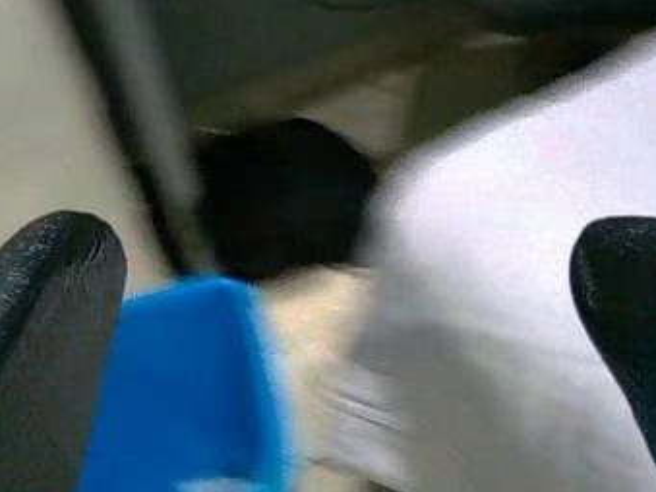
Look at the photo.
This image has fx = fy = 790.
distance from camera to the spot at x=60, y=221 ... 9 cm.
the spot at x=277, y=442 depth value ... 59 cm.
camera range to the spot at x=480, y=434 ... 44 cm.
the spot at x=451, y=473 distance from viewpoint ... 49 cm.
foreground pick, the spot at x=89, y=136 vs the spot at x=37, y=248 ... The spot at x=37, y=248.
range the spot at x=482, y=357 to the spot at x=277, y=442 ... 21 cm.
the spot at x=482, y=357 depth estimate ... 43 cm.
